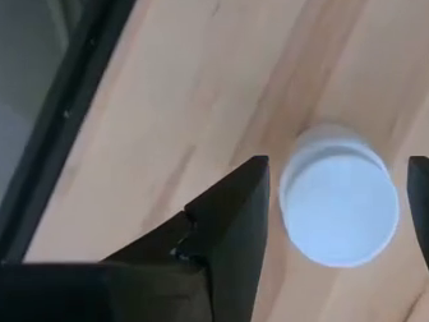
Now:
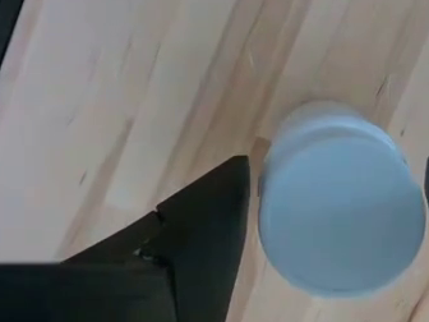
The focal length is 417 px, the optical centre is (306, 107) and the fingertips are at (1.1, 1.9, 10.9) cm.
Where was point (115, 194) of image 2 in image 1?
[177, 203]
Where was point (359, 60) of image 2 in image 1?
[376, 102]
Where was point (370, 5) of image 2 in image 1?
[387, 60]
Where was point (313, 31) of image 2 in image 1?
[341, 77]
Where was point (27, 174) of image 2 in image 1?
[108, 186]
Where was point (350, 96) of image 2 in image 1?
[368, 130]
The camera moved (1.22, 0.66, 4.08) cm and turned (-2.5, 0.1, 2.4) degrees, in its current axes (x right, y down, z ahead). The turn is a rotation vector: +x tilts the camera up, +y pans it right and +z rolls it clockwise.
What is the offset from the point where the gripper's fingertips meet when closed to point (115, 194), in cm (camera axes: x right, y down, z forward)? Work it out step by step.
Same point in image 1: (177, 203)
Lens distortion: small
With the camera's turn undone = (177, 203) rotated by (2.5, -0.1, -2.4) degrees = (181, 189)
Disparity in x = 181 - 115 = 66 px
Pixels from centre = 181 - 306 = -125 px
Depth = (focal length * move right - pixels from centre * move ahead) / disparity = (417 * 1.22 - (-125) * 4.08) / 66 = (508.74 - (-510)) / 66 = 1018.74 / 66 = 15.4 cm
Right of the camera = (x - centre x) * depth / focal length = (115 - 306) * 15.4 / 417 = -7.1 cm
Down from the camera = (y - centre y) * depth / focal length = (194 - 107) * 15.4 / 417 = 3.2 cm
From the fingertips = (right, down, depth) - fingertips = (-7.1, 3.2, 15.4) - (1.1, 1.9, 10.9) = (-8.2, 1.3, 4.5) cm
Would the fingertips close on that exact spot? no
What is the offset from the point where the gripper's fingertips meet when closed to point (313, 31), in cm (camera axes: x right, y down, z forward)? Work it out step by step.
Same point in image 1: (341, 77)
Lens distortion: small
With the camera's turn undone = (341, 77) rotated by (2.5, -0.1, -2.4) degrees = (339, 57)
Disparity in x = 339 - 313 = 26 px
Pixels from centre = 339 - 306 = 33 px
Depth = (focal length * move right - pixels from centre * move ahead) / disparity = (417 * 1.22 - 33 * 4.08) / 26 = (508.74 - 134.64) / 26 = 374.1 / 26 = 14.4 cm
Right of the camera = (x - centre x) * depth / focal length = (313 - 306) * 14.4 / 417 = 0.2 cm
Down from the camera = (y - centre y) * depth / focal length = (31 - 107) * 14.4 / 417 = -2.6 cm
From the fingertips = (right, down, depth) - fingertips = (0.2, -2.6, 14.4) - (1.1, 1.9, 10.9) = (-0.9, -4.5, 3.5) cm
Would the fingertips close on that exact spot? no
